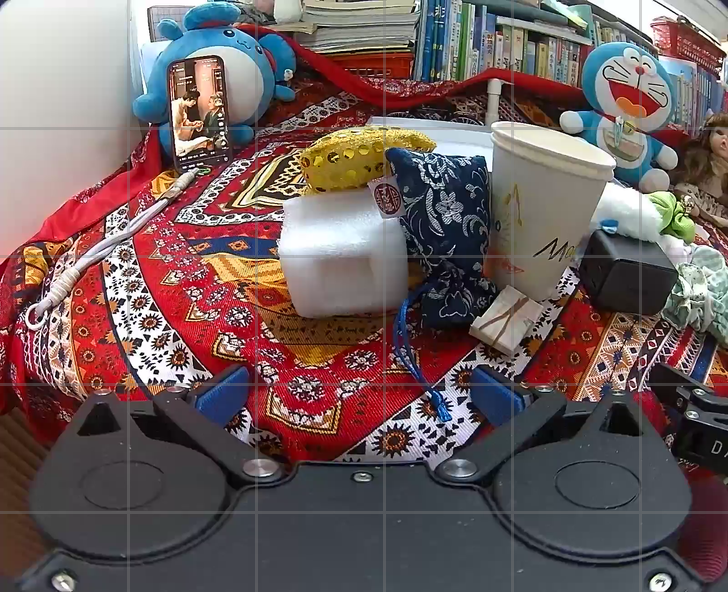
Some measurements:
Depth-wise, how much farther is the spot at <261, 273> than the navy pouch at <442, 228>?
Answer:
Roughly 51 mm.
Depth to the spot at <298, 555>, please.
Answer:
Roughly 38 mm.
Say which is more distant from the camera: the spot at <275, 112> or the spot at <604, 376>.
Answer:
The spot at <275, 112>.
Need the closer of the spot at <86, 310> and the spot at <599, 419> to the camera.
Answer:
The spot at <599, 419>.
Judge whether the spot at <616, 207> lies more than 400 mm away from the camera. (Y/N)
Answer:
N.
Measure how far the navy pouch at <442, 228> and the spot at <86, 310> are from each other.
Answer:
Roughly 235 mm.
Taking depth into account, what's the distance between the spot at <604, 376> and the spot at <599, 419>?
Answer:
Roughly 109 mm.
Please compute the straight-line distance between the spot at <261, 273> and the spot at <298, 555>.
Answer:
Roughly 187 mm.
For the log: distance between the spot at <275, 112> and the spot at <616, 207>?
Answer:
Roughly 539 mm.
